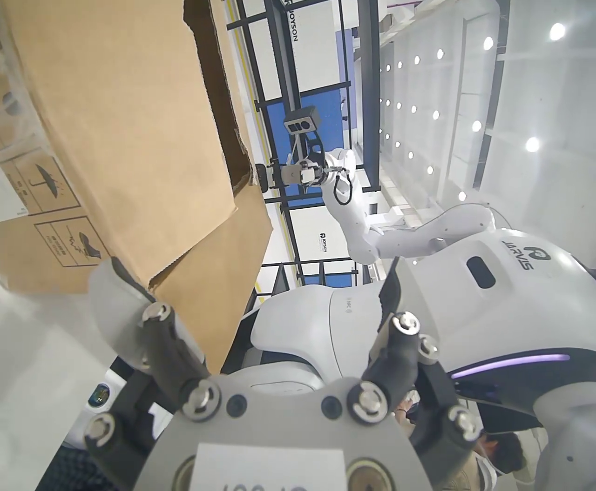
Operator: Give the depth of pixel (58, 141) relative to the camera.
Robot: 9.4cm
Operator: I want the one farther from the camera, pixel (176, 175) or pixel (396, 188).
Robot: pixel (396, 188)
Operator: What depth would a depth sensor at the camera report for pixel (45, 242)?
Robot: 13.5cm
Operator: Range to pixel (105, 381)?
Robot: 29.3cm
